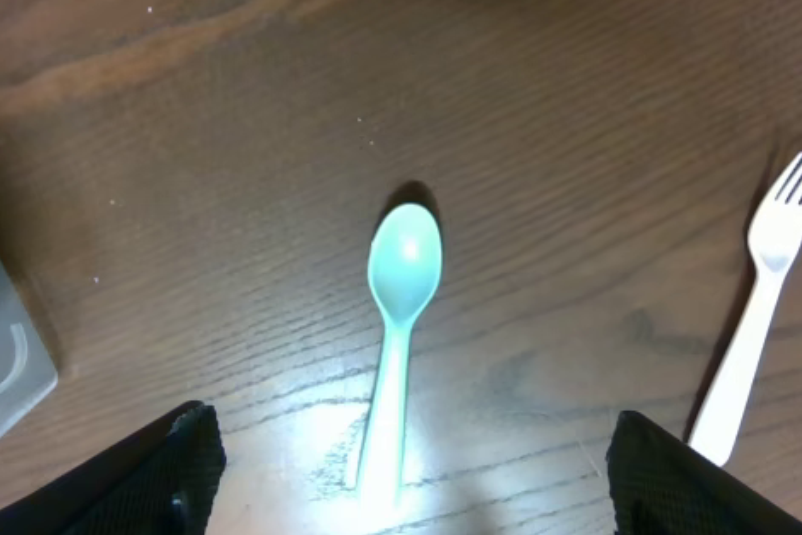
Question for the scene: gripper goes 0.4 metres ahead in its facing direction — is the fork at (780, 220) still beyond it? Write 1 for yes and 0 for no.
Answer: 0
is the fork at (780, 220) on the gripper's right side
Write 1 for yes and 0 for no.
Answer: 1
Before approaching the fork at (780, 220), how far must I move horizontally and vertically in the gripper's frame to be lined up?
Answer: right: 0.169 metres, down: 0.021 metres
